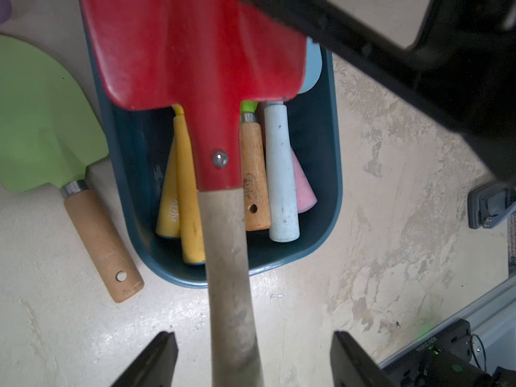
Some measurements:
[request] Taking error as where the robot ended minus where it should be, in image x increasing rightward: if it should be at the red shovel near (x=197, y=56) but ended at the green shovel near (x=26, y=115), is the error positive or negative?
1. positive 2. negative
[reply] 2.
[request] A crop window is centered on the green shovel near (x=26, y=115). To re-center it on the red shovel near (x=197, y=56), which way should it slide, right or left?
1. right 2. left
[reply] 1.
[request] Is the sign of range_to(the red shovel near (x=197, y=56)) minus range_to(the green shovel near (x=26, y=115)) negative or positive?
1. negative 2. positive
[reply] 1.
